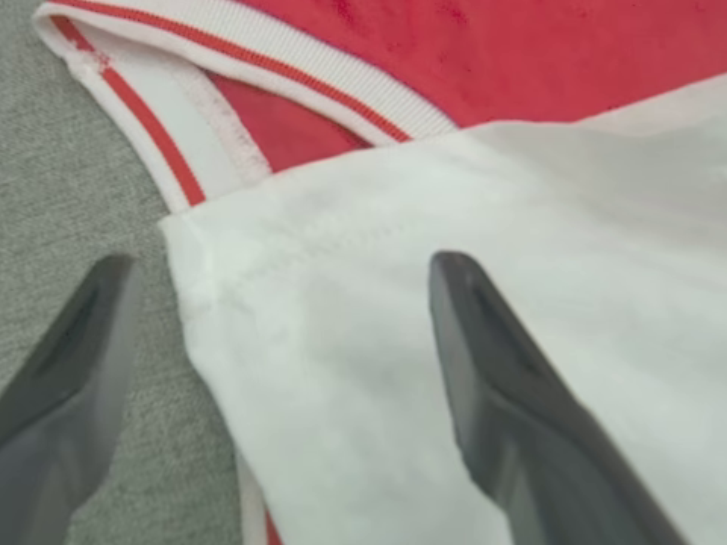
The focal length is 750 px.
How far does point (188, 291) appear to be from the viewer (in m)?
0.136

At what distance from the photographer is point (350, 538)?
0.127 meters

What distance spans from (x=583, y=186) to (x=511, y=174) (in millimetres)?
14

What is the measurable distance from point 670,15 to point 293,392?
11.8 centimetres

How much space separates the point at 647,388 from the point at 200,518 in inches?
3.16

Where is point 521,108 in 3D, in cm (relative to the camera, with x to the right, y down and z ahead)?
(3.2, -3.4, 15.8)

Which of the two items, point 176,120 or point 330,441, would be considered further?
point 176,120

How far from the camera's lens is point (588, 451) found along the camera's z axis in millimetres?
77

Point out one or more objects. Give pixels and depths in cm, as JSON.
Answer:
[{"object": "white sleeve", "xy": [650, 345], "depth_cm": 13.9}]

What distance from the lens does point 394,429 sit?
133 millimetres

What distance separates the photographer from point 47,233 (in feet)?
0.472

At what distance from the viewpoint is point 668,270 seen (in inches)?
5.67

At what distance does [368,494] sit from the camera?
129 mm

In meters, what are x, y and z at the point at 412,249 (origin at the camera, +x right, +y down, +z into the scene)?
(0.009, -0.005, 0.143)

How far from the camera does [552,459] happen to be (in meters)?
0.077

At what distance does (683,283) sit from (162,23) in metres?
0.116

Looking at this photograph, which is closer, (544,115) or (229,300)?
(229,300)
